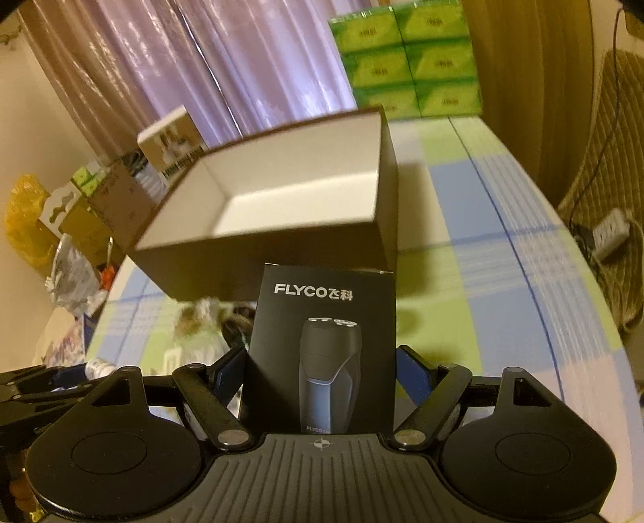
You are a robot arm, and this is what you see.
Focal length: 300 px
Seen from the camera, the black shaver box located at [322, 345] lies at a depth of 118 mm.
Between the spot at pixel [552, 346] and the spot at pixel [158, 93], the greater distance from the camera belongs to the spot at pixel [158, 93].
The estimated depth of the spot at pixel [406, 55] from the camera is 454 mm.
